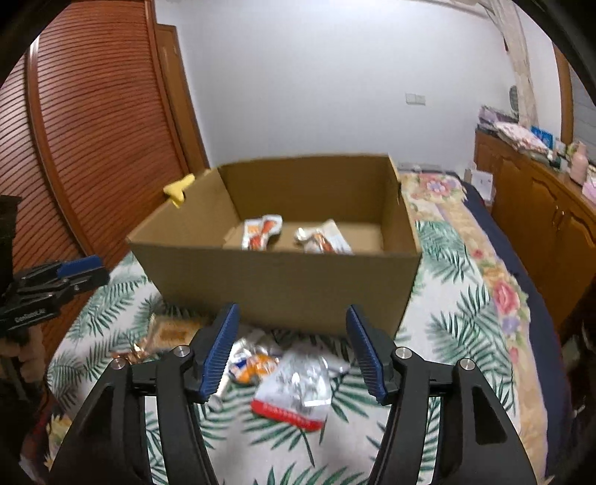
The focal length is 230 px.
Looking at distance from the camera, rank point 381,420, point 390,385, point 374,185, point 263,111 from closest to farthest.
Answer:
point 390,385, point 381,420, point 374,185, point 263,111

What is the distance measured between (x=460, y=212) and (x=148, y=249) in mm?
1080

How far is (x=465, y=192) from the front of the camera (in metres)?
0.923

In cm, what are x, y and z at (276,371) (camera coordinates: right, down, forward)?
(-1.5, 11.7, 19.4)

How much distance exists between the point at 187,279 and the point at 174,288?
4.6 centimetres

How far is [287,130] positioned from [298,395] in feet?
6.493

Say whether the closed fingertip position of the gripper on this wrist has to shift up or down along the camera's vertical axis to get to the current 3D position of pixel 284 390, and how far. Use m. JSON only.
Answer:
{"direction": "down", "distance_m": 0.088}

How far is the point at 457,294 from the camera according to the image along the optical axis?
0.233 m

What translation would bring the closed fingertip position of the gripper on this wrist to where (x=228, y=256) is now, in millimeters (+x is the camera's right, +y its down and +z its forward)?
(-52, -29, 50)

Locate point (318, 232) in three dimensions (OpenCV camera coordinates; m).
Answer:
(0.040, -0.023, 0.353)

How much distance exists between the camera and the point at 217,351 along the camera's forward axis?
0.261 ft

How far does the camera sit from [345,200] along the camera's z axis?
1.204 feet

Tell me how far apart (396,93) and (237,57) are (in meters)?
1.333

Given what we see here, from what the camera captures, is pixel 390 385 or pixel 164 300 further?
pixel 164 300

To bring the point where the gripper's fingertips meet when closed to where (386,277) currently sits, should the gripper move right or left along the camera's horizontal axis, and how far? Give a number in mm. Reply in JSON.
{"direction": "right", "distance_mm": 66}

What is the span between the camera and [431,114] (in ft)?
4.540

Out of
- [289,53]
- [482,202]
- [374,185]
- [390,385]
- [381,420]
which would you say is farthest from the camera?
[289,53]

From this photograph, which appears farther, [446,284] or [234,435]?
[446,284]

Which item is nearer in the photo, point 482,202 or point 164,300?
point 164,300

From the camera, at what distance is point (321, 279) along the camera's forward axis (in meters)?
0.170

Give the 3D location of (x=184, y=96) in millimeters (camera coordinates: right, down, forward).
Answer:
(-971, -1356, 1569)

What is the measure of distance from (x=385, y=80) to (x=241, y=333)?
1928 mm

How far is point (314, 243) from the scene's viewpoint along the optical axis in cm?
34.1

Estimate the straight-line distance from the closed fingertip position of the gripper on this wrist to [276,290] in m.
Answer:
0.066

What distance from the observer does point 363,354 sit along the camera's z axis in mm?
84

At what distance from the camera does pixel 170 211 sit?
11.56 inches

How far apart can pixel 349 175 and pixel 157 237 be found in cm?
29.7
